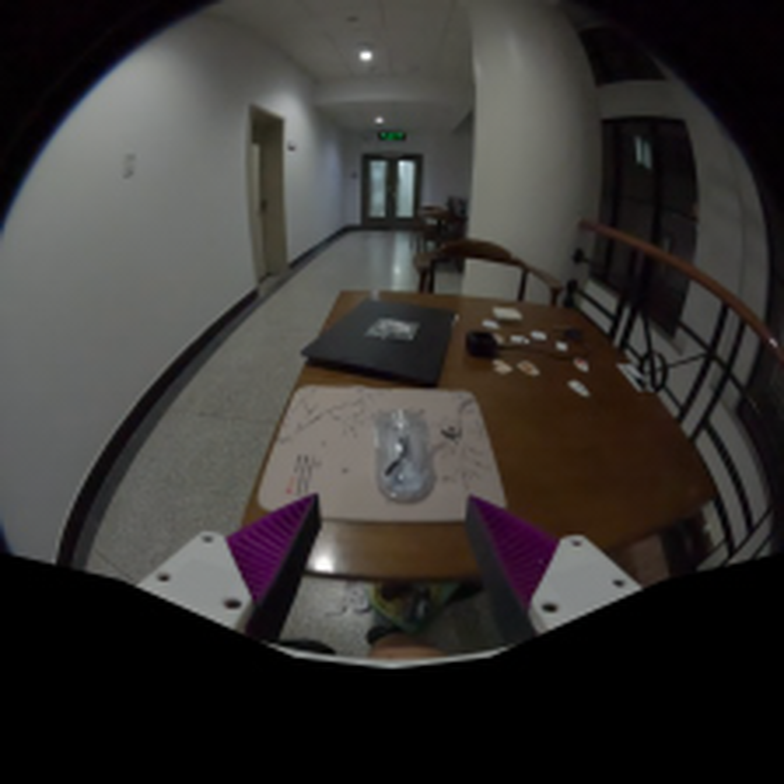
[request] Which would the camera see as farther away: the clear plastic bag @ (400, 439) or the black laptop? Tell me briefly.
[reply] The black laptop lies farther out.
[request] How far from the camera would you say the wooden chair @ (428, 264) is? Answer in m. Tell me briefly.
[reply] 1.129m, roughly.
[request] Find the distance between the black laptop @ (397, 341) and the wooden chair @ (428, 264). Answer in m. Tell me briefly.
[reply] About 0.719m, straight-line.
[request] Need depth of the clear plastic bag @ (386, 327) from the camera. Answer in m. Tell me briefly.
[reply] 0.595m.
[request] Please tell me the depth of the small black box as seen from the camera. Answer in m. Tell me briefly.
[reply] It's 0.531m away.
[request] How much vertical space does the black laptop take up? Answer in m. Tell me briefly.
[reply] It's 0.022m tall.
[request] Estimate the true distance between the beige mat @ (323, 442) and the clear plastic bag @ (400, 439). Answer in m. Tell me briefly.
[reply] Around 0.093m.
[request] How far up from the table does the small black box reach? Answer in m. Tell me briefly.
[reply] I'd say 0.032m.
